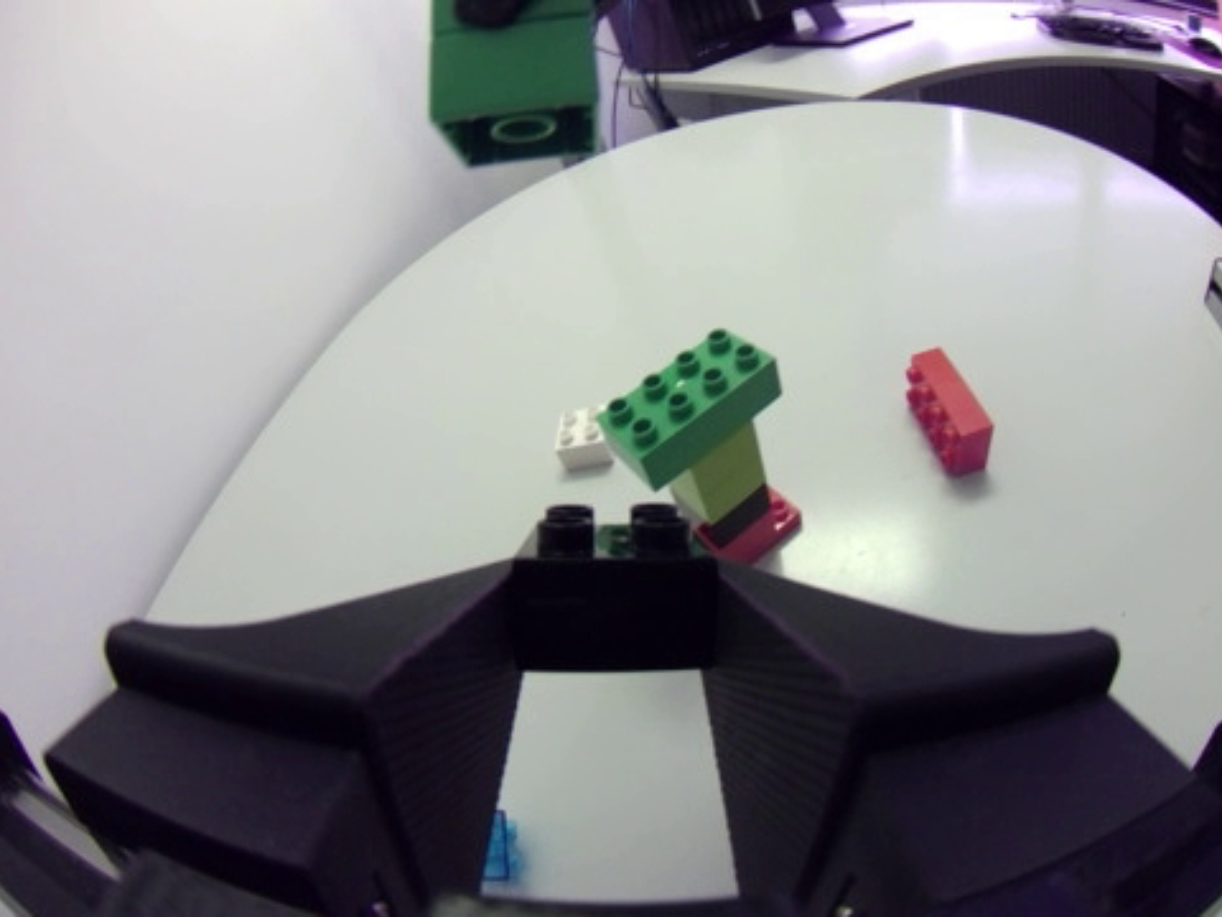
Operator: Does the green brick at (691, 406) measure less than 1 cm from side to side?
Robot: nope
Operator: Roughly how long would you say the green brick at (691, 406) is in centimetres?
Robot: 6.4 cm
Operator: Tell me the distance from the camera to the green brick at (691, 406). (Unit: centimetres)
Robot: 19.7 cm
